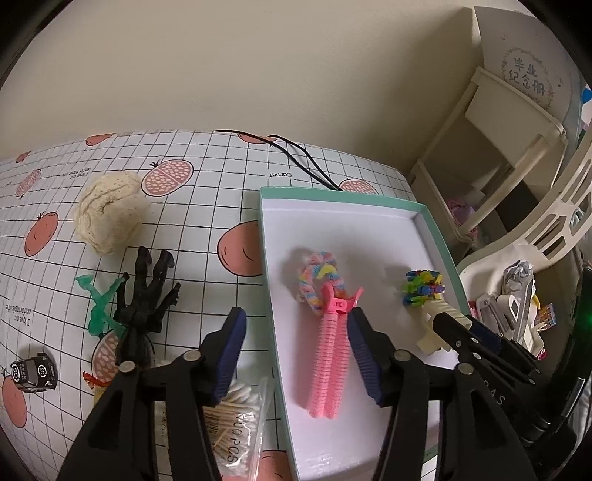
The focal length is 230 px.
What's farther from the viewpoint: the desk seen at column 207, row 192 or the spot at pixel column 348, row 369?

The desk seen at column 207, row 192

So how far away from us is the rainbow scrunchie seen at column 320, row 276 in this picture?

176mm

Please tell me whether the spot at pixel column 379, row 160 or the spot at pixel column 281, row 252 is farther from the camera.

The spot at pixel column 379, row 160

how far away is the spot at pixel column 420, row 287 from the desk seen at column 207, row 192

249mm

